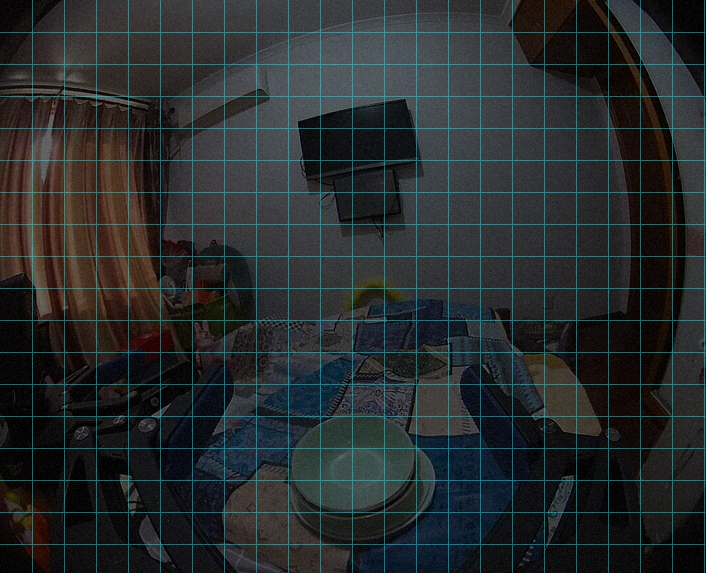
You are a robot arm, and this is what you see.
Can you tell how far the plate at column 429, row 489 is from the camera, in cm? 25.8
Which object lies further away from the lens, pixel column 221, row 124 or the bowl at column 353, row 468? pixel column 221, row 124
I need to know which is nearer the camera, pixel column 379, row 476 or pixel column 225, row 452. pixel column 379, row 476
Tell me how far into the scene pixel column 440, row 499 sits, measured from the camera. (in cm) 25.5
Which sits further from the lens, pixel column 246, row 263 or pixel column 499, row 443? pixel column 246, row 263
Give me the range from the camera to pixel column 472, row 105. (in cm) 131.8
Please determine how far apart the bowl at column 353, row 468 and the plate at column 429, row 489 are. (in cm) 10.1
